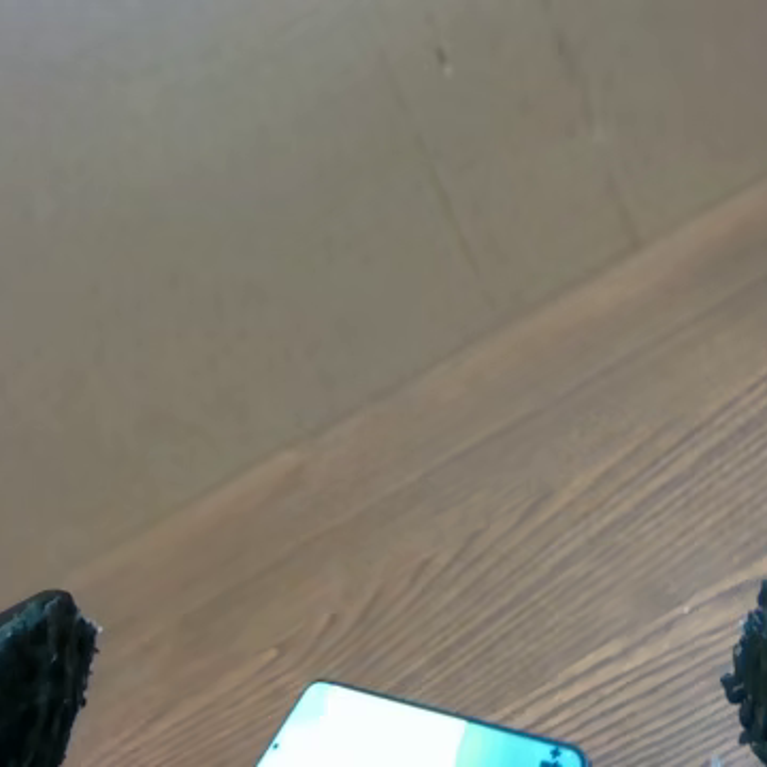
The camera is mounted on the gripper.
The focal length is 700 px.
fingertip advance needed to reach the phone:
5.7 in
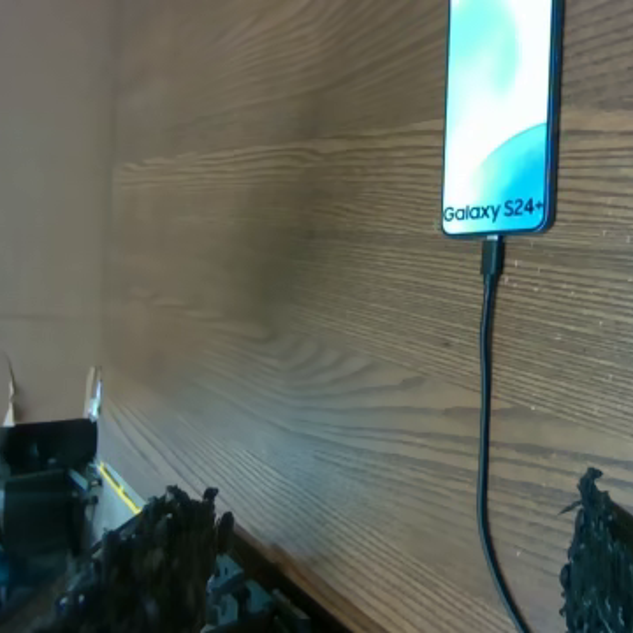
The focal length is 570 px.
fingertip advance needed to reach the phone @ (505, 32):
11.2 in
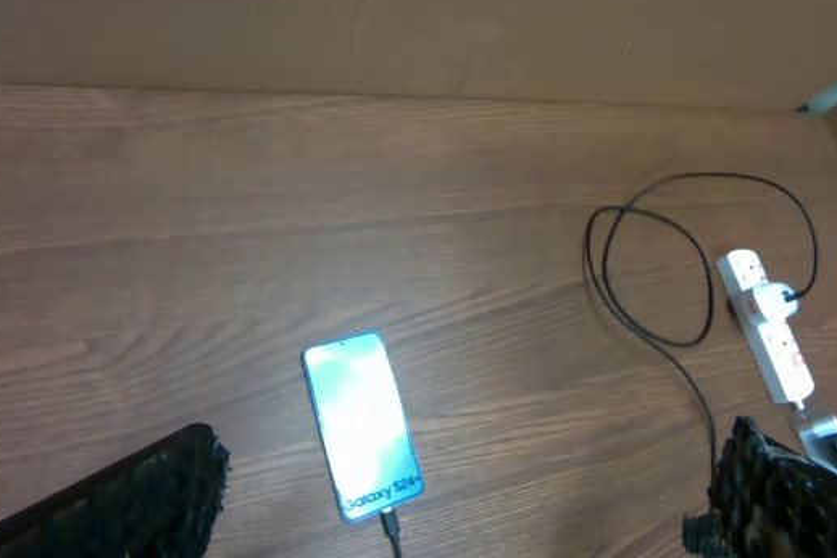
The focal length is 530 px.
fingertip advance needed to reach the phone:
11.7 in
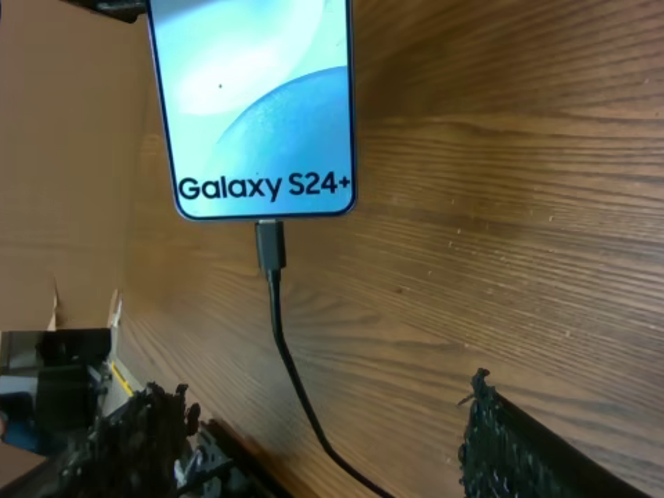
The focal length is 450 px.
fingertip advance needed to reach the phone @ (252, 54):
4.3 in
